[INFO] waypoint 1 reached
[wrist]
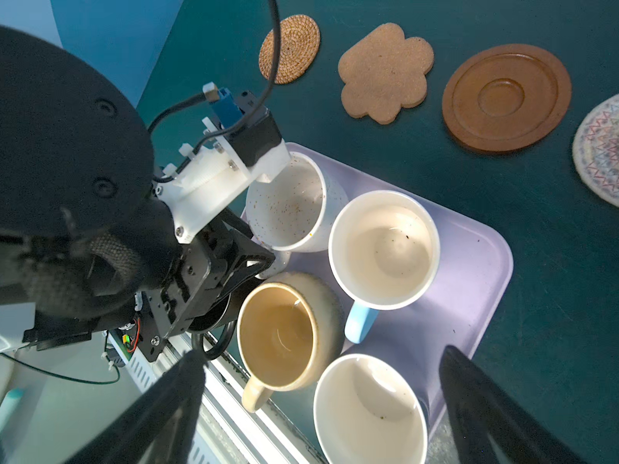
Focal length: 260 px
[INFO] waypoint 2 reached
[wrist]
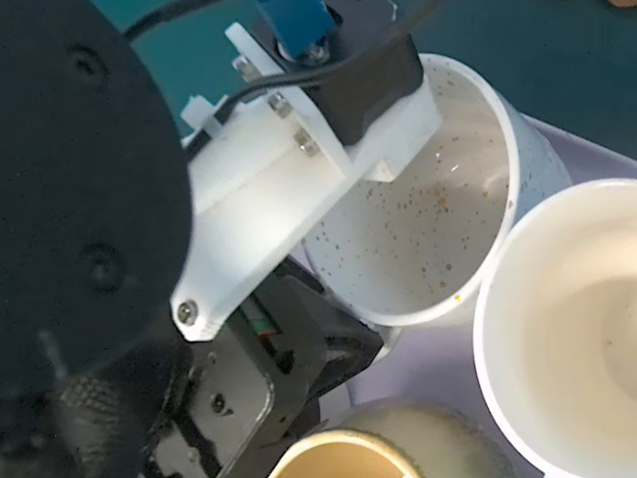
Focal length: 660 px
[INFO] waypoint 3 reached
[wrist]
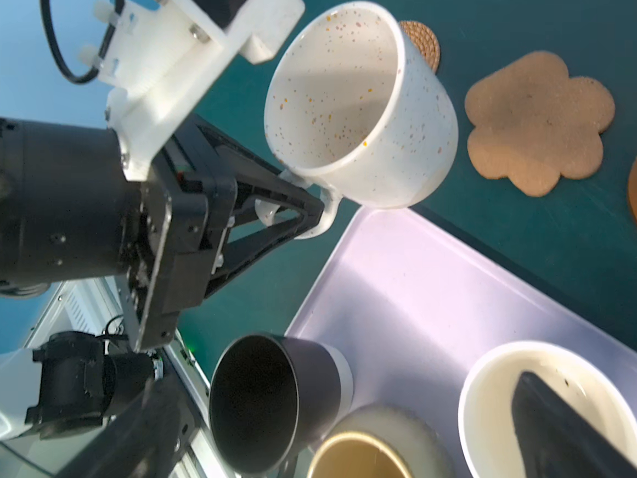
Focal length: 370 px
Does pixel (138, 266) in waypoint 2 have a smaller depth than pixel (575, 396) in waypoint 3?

yes

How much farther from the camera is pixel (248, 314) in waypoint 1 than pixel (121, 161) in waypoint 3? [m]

0.126 meters

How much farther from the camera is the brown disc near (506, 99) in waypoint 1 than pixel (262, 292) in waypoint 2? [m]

0.067 meters

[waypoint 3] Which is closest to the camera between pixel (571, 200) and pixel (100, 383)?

pixel (571, 200)

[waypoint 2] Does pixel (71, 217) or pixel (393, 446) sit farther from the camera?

pixel (393, 446)

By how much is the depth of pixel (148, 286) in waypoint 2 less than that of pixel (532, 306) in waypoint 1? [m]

0.137 meters

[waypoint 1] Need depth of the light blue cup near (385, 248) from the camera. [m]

0.289 meters

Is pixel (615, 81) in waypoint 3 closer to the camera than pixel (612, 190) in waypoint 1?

no

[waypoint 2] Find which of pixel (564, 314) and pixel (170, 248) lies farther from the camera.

pixel (564, 314)

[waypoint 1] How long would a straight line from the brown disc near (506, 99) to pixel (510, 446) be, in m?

0.301 meters

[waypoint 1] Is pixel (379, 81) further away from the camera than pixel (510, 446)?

yes

